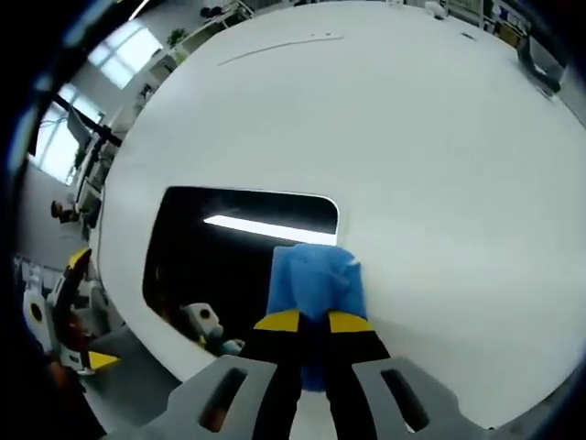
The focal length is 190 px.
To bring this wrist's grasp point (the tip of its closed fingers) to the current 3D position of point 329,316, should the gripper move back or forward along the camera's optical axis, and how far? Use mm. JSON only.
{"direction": "back", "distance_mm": 34}

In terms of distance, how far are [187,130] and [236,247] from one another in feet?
0.76

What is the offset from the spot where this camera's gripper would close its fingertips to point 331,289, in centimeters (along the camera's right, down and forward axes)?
(0.4, -2.0, -2.8)

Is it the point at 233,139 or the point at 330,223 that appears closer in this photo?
the point at 330,223

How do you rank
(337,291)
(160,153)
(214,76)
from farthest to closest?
(214,76)
(160,153)
(337,291)

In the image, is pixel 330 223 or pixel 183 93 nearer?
pixel 330 223

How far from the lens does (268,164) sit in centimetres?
17.4

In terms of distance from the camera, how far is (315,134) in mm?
171

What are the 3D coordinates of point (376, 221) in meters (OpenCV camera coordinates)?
(0.053, -0.001, 0.136)

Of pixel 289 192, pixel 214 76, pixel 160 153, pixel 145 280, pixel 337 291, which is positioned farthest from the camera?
pixel 214 76

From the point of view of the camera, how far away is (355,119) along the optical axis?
0.17m

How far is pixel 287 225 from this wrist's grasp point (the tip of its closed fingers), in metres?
0.06

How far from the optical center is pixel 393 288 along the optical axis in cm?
12.0

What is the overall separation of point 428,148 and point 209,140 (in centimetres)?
25.0

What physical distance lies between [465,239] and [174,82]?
782 mm

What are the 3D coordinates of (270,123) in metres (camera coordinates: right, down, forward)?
(-0.037, -0.110, 0.191)

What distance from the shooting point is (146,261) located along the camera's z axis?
0.19m

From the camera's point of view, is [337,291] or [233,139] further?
[233,139]

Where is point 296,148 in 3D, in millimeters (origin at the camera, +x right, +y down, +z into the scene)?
(-8, -71, 171)

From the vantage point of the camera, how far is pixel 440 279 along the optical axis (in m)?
0.11

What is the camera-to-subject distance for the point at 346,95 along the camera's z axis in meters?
0.18

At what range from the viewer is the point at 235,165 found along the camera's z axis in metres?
0.19

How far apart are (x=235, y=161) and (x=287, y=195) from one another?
81 mm

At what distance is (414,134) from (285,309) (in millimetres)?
180

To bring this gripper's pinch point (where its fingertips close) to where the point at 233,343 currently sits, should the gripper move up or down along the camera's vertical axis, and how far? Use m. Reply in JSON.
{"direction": "down", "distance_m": 0.046}

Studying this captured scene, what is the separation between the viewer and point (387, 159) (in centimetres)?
14.6

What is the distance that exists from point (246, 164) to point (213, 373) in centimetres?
17.7
